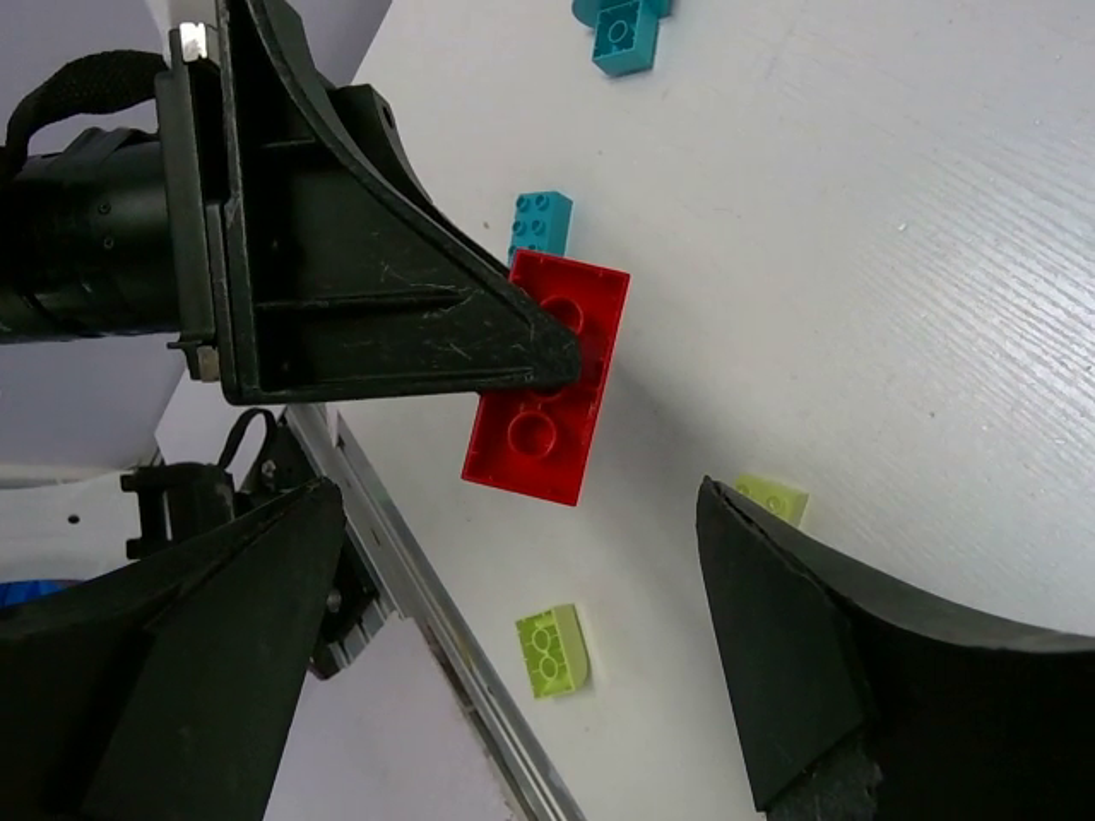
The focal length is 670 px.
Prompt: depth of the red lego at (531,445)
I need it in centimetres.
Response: That's 17.9 cm.

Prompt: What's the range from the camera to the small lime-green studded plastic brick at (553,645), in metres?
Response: Roughly 0.392 m.

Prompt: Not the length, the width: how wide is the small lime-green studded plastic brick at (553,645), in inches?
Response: That'd be about 1.5 in.

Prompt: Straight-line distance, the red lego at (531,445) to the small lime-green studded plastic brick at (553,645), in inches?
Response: The distance is about 9.7 in.

